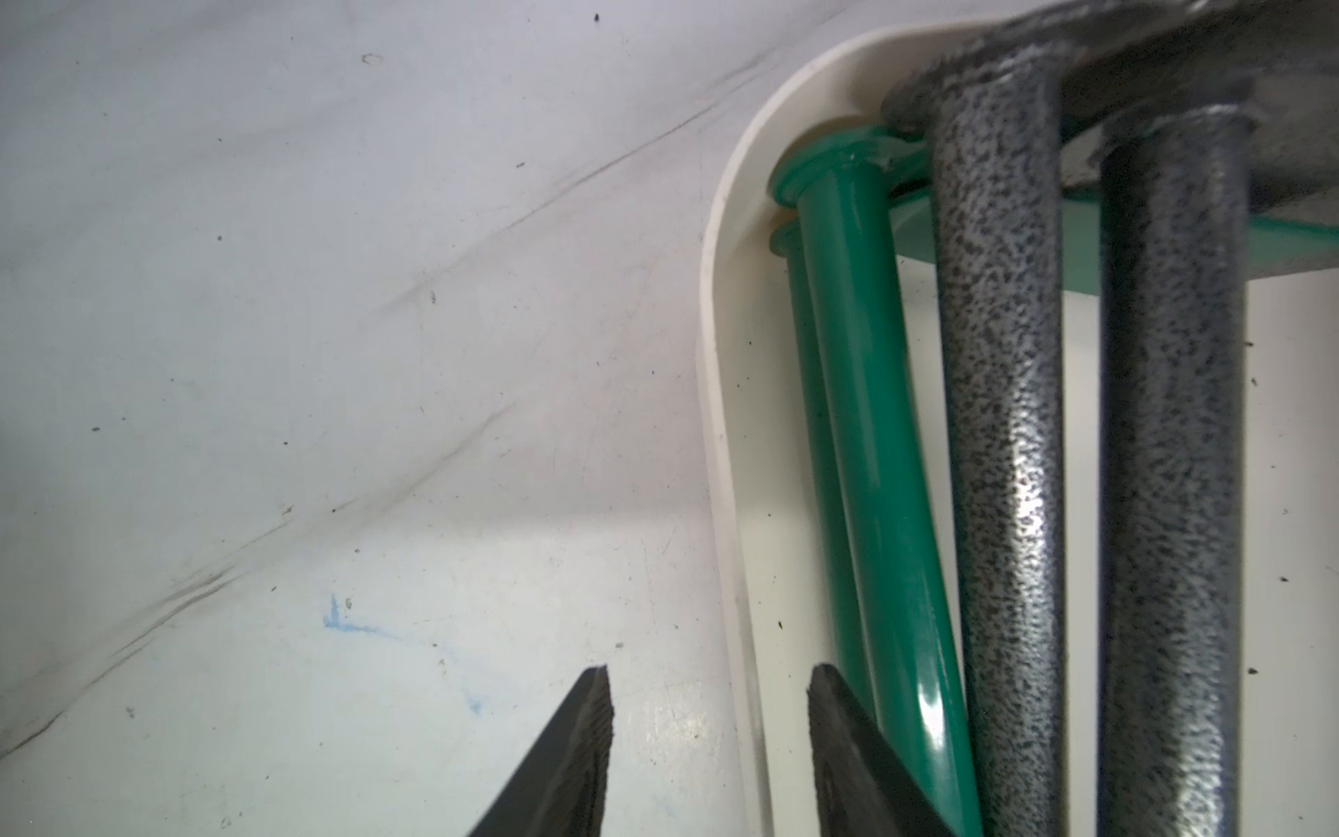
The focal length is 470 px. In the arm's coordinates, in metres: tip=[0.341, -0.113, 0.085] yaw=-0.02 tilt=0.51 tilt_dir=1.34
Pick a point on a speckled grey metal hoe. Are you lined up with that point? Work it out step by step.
Speckled grey metal hoe: pixel (983, 102)
Where the gripper would land: (665, 580)
Error right in the picture ≈ 0.053 m
Error up in the picture ≈ 0.105 m
Picture right, in the arm's axes = (cos(yaw), sin(yaw)) = (cos(-0.02), sin(-0.02)) = (1.000, -0.020)
Picture up, in the arm's axes = (-sin(yaw), cos(yaw)) = (0.020, 1.000)
Move = error right * picture right + error up * picture up = 0.053 * (1.000, -0.020) + 0.105 * (0.020, 1.000) = (0.055, 0.104) m
Goal = tip + move = (0.341, -0.113) + (0.055, 0.104) = (0.396, -0.009) m
Distance to move = sqrt(0.055^2 + 0.104^2) = 0.118 m
Lined up (within 0.02 m)? 0.118 >= 0.02, so no
